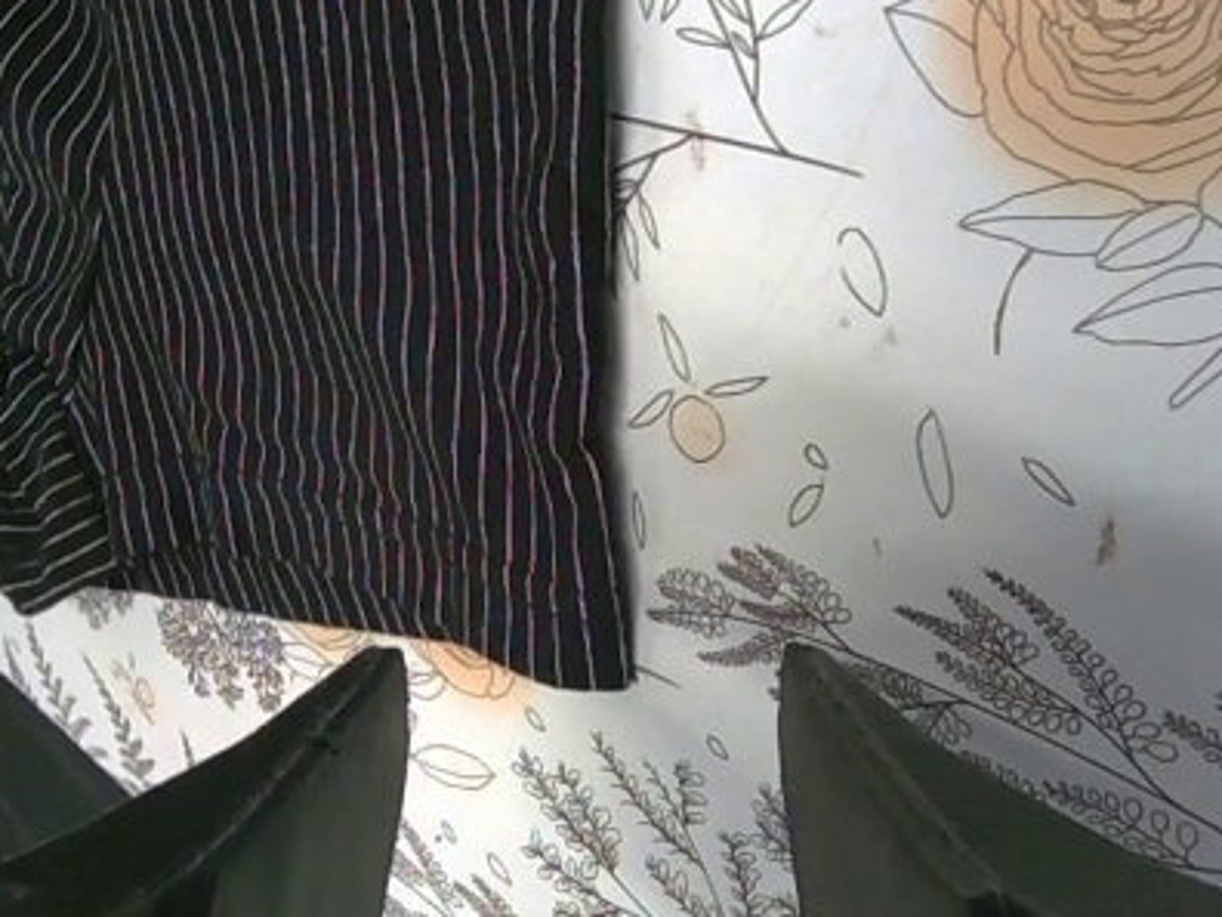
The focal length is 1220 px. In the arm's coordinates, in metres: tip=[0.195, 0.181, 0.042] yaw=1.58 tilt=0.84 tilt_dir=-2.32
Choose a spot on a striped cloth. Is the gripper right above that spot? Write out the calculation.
Striped cloth: at (152, 100)
Going straight down, the gripper lands at: (731, 597)
Gap right in the picture ≈ -0.118 m
Gap up in the picture ≈ 0.067 m
Picture right, in the arm's axes = (cos(yaw), sin(yaw)) = (cos(1.58), sin(1.58)) = (-0.009, 1.000)
Picture up, in the arm's axes = (-sin(yaw), cos(yaw)) = (-1.000, -0.009)
Move = gap right · picture right + gap up · picture up = -0.118 · (-0.009, 1.000) + 0.067 · (-1.000, -0.009) = (-0.066, -0.119) m
Target = tip + move = (0.195, 0.181) + (-0.066, -0.119) = (0.129, 0.062) m
Length of the move = √((-0.066)² + (-0.119)²) = 0.136 m
Lined up (within 0.02 m)? 0.136 ≥ 0.02, so no
